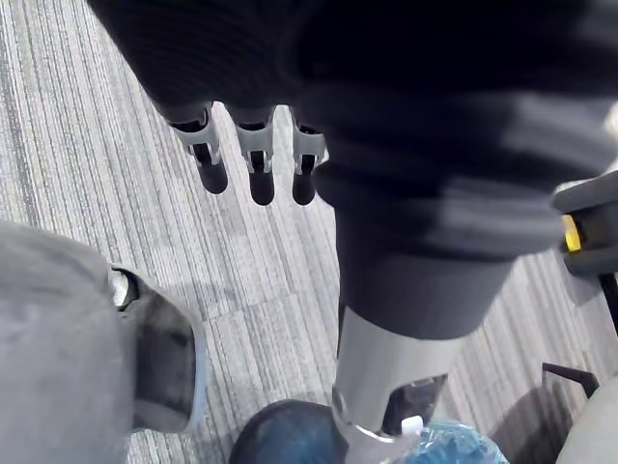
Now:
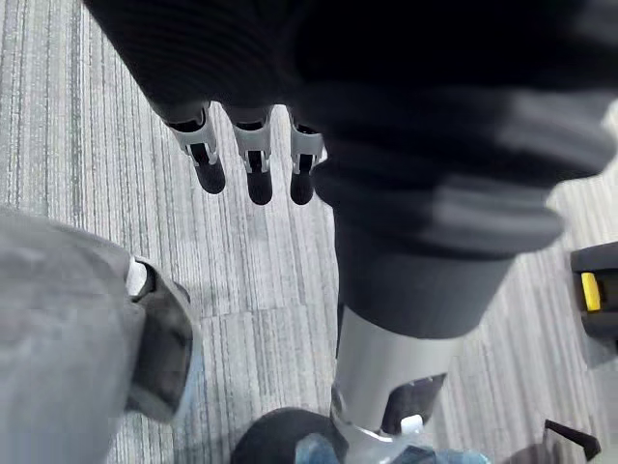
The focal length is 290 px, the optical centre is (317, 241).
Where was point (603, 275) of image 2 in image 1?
[581, 215]
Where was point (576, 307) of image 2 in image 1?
[559, 250]
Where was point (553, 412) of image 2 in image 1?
[548, 354]
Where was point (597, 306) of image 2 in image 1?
[577, 246]
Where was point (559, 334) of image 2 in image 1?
[546, 281]
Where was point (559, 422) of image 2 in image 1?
[555, 364]
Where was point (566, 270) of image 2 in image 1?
hidden
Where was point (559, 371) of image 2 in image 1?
[549, 316]
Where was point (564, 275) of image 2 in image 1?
hidden
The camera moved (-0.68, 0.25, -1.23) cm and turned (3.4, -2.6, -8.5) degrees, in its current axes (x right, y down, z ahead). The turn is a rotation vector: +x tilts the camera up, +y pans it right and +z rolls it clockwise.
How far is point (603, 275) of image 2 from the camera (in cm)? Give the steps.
Match in image 1: (581, 215)
Lens distortion: small
Corrected for the turn = (581, 215) rotated by (-3.4, 2.6, 8.5) degrees = (606, 273)
Parallax in x = 606 - 603 = 3 px, too small to triangulate
Depth ≈ 93.8 cm
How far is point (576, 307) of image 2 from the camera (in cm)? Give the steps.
Match in image 1: (559, 250)
Lens distortion: small
Corrected for the turn = (559, 250) rotated by (-3.4, 2.6, 8.5) degrees = (579, 306)
Parallax in x = 579 - 576 = 3 px, too small to triangulate
Depth ≈ 89.1 cm
